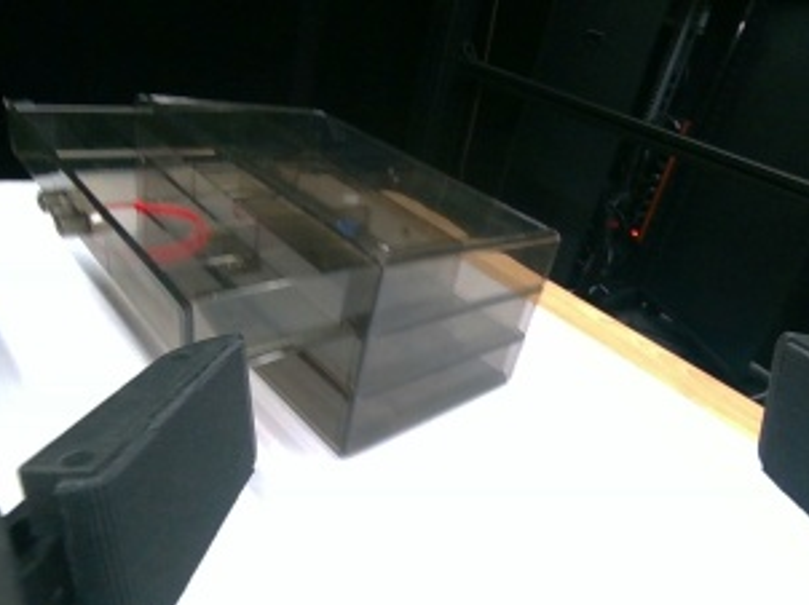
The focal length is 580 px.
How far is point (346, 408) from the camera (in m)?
0.266
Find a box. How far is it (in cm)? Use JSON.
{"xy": [271, 231], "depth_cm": 27.6}
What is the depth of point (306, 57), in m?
1.251
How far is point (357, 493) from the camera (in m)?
0.263
